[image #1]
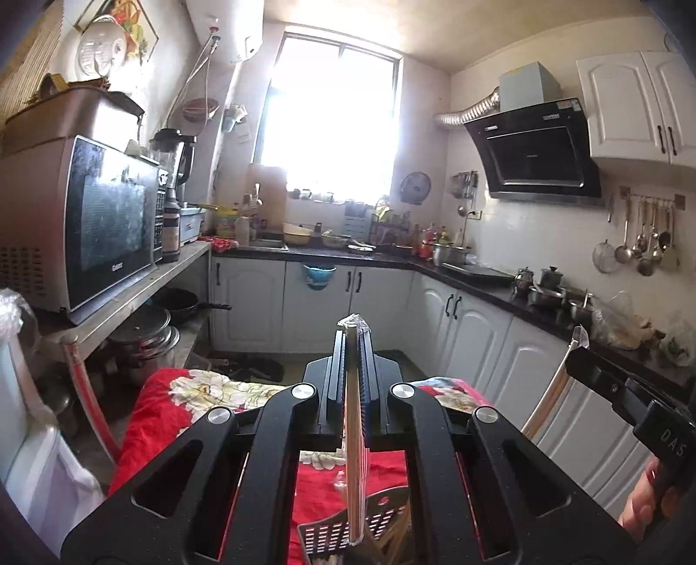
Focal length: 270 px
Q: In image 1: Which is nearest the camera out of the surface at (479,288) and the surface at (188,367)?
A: surface at (188,367)
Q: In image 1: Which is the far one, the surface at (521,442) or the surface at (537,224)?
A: surface at (537,224)
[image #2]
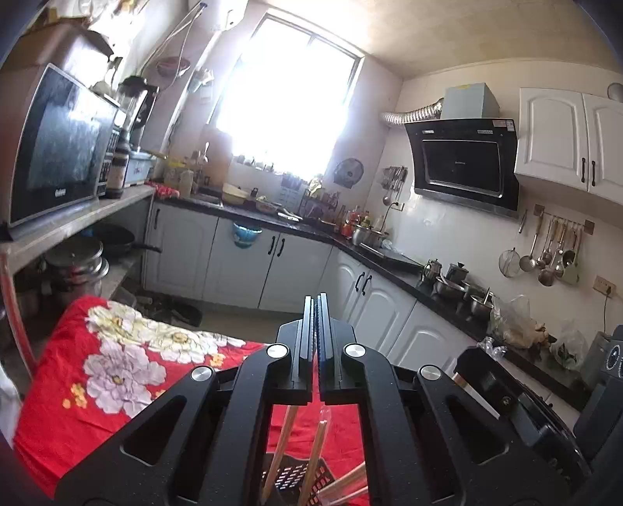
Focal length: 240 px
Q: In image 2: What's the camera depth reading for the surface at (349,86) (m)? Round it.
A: 2.0
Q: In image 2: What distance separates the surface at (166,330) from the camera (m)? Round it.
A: 0.5
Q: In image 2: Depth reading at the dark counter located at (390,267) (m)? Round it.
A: 1.3
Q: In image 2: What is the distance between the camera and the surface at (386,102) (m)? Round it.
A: 2.1
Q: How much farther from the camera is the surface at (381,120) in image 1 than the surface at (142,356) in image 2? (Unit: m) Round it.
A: 1.7
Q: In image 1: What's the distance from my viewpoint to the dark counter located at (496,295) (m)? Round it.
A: 1.1
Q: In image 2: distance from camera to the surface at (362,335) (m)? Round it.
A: 1.3
